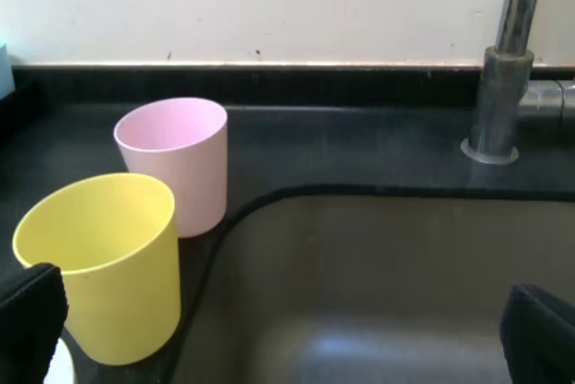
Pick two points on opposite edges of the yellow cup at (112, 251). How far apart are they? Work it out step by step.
Actual size ≈ 10.1 cm
Edges: (66, 186), (172, 334)
Size in pixels = √((172 - 66)² + (334 - 186)²) = 182 px
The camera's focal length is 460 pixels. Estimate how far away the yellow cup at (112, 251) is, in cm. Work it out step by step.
Depth = focal length × actual size / size in pixels = 460 × 10.1 / 182 = 25.5 cm
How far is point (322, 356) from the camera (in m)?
0.359
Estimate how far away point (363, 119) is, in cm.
46.6
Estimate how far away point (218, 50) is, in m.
0.492
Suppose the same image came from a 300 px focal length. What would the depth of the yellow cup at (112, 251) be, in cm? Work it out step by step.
Depth = focal length × actual size / size in pixels = 300 × 10.1 / 182 = 16.6 cm
